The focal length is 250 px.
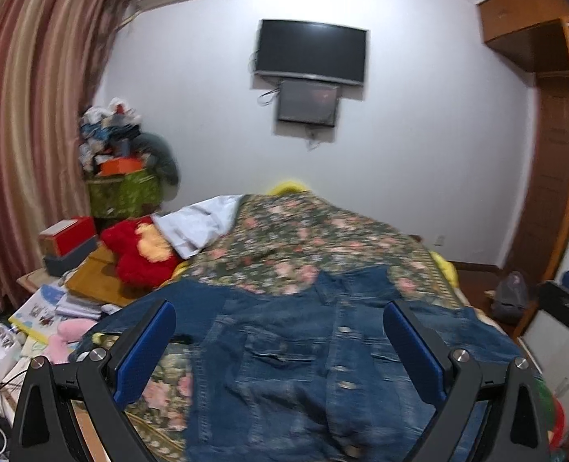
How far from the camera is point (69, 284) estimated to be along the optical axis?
531mm

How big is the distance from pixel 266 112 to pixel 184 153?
26.85 inches

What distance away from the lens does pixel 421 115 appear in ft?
4.855

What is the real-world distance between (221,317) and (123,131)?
156.3cm

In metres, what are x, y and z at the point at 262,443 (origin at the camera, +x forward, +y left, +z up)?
(0.216, 0.025, -0.250)

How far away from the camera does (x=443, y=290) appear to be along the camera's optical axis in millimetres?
569

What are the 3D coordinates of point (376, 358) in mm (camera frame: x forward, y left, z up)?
(367, -158, -217)

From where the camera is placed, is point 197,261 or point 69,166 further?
point 69,166

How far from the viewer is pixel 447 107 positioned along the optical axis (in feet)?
4.673

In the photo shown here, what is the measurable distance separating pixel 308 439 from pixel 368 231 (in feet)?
2.625

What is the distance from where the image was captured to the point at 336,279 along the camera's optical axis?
0.593 metres

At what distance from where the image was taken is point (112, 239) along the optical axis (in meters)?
0.593

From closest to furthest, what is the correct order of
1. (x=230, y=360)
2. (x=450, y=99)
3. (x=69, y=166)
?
1. (x=230, y=360)
2. (x=69, y=166)
3. (x=450, y=99)

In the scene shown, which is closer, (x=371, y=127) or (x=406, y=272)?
(x=406, y=272)

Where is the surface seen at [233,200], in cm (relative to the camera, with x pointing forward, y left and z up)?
(102.6, 21.0, 12.6)

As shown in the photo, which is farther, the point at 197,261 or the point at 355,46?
the point at 355,46

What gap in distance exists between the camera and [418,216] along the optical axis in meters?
1.775

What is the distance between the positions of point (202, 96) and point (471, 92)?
2.096 metres

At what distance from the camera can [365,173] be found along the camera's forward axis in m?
1.691

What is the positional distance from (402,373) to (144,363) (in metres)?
0.364

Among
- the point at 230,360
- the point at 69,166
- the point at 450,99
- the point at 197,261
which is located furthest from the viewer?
the point at 450,99

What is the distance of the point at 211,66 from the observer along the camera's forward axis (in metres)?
1.467

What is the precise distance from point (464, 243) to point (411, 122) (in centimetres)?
117.7
